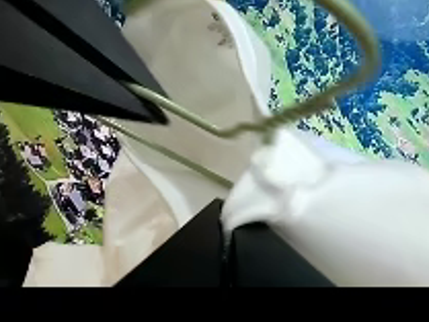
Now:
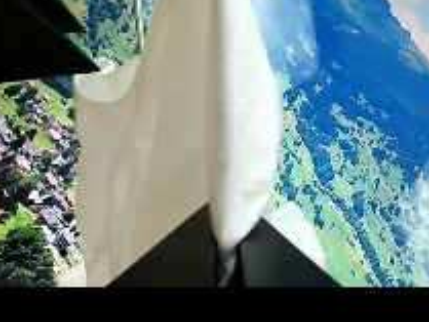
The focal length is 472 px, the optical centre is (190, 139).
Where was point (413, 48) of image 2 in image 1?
out of view
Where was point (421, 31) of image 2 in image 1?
out of view
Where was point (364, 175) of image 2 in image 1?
out of view
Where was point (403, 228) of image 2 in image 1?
out of view
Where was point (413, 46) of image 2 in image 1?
out of view
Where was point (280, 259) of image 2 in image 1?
on the gripper
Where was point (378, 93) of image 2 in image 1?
out of view
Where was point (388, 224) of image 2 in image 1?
out of view
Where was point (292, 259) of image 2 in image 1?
on the gripper
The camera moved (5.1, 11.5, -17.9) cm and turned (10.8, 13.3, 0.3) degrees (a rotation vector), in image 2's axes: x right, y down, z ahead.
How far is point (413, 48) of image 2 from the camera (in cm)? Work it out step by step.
Same point in image 1: out of view, so can't triangulate
Depth by eye ≈ 63.0 cm
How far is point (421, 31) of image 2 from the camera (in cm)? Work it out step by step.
Same point in image 1: out of view, so can't triangulate
Depth by eye ≈ 63.9 cm
